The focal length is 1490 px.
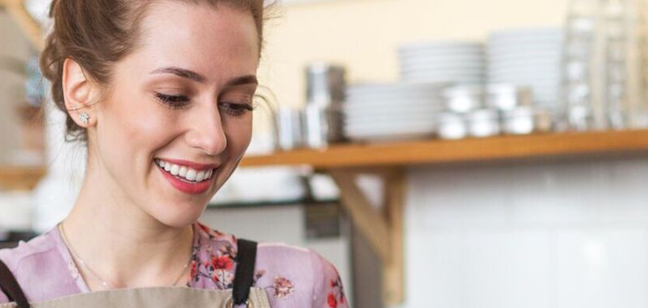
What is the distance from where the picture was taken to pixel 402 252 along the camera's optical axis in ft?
8.34

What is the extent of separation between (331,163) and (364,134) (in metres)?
0.07

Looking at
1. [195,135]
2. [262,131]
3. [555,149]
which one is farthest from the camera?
[262,131]

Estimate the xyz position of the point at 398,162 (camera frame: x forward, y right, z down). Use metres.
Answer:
(2.28, 0.11, 0.01)

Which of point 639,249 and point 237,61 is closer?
point 237,61

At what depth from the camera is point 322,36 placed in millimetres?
2620

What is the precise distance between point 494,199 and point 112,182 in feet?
3.78

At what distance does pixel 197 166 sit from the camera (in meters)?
1.35

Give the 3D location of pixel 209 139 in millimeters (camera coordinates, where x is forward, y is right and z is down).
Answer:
(1338, -102, -13)

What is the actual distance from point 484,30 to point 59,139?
73cm

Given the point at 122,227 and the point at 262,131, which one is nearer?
the point at 122,227

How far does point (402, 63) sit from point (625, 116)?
1.25 feet

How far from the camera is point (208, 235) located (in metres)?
1.55

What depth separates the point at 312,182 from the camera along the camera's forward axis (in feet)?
8.63

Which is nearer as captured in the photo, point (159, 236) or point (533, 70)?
point (159, 236)

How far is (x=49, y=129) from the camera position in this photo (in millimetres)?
2707

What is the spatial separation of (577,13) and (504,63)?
0.14 m

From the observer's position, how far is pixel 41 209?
2641mm

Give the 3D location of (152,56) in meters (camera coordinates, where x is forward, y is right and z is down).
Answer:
(1.37, -0.16, -0.09)

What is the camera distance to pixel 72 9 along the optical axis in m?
1.46

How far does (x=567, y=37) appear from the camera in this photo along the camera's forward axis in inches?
87.4

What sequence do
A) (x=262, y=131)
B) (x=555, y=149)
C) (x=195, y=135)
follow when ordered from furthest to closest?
1. (x=262, y=131)
2. (x=555, y=149)
3. (x=195, y=135)

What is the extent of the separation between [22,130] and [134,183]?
6.92 feet
